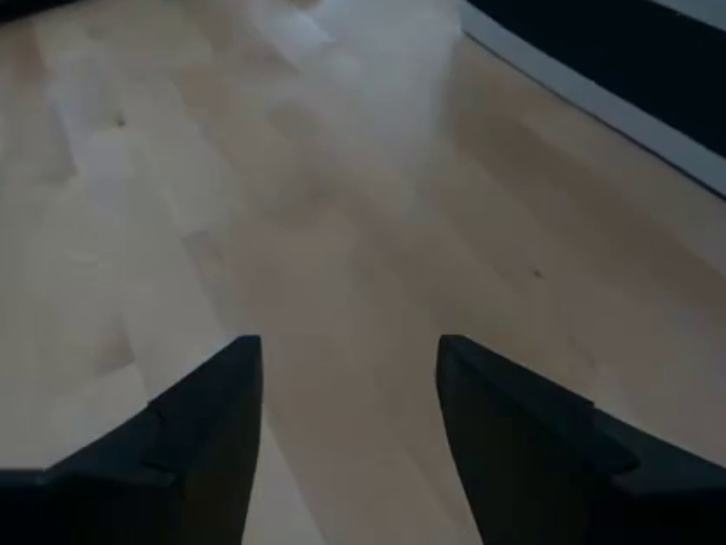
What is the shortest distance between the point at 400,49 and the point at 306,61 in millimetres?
73

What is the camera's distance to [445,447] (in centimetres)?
23.1

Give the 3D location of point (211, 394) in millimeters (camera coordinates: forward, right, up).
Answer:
(76, -21, -17)

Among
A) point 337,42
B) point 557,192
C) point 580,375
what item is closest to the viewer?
point 580,375

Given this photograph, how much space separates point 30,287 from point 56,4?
38.2 centimetres

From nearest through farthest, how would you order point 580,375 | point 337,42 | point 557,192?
point 580,375 < point 557,192 < point 337,42

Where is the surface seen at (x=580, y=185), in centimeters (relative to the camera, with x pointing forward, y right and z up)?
(32.7, 12.0, 4.9)

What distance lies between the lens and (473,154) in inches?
13.68

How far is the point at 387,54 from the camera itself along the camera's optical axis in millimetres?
425

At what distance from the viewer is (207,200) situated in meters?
0.326

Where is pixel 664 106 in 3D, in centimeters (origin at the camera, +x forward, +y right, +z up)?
(30.9, 15.6, 8.7)

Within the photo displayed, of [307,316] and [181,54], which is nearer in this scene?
[307,316]

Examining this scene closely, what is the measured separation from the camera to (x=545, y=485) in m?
0.071

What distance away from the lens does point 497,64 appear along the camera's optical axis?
1.344ft

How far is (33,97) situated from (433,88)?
31.0 centimetres

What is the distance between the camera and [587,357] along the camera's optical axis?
25.7 cm

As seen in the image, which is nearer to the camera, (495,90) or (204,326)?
(204,326)

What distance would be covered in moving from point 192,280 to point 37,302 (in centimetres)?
8.5

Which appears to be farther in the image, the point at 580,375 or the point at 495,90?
the point at 495,90

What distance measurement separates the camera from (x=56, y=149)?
365mm

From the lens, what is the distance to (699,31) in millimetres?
266

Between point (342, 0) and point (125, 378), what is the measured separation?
0.384m

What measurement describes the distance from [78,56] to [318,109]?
0.778 feet
